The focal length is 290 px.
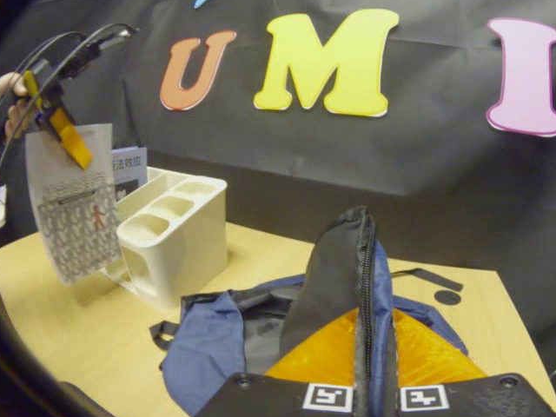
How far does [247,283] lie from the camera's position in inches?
21.33

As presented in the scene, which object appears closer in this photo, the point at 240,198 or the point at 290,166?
the point at 290,166

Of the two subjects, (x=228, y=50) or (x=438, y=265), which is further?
(x=228, y=50)

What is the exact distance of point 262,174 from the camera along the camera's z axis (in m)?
0.73

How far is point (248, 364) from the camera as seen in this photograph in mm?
315

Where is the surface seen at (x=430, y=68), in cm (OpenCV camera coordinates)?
(28.7, -33.6, 46.1)

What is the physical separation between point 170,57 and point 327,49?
27.42 inches

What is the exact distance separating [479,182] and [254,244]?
549 millimetres

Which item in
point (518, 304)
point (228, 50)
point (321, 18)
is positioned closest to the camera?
point (518, 304)

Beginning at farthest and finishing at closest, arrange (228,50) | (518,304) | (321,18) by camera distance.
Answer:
(228,50), (321,18), (518,304)

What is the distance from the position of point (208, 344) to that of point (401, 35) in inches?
29.26

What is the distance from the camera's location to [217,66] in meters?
0.79

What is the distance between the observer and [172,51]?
3.024ft

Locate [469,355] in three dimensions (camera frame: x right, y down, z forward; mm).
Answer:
(256, 252, 293)

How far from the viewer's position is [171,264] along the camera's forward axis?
0.42 m

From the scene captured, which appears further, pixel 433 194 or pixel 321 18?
pixel 321 18

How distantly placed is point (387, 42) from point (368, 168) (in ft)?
1.11

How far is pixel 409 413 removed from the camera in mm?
50

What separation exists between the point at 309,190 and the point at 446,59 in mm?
455

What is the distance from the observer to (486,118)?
16.13 inches

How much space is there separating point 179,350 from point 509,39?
2.721ft

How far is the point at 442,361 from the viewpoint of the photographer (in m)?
0.08

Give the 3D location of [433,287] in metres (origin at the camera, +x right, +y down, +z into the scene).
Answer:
(0.299, 0.184, 0.488)
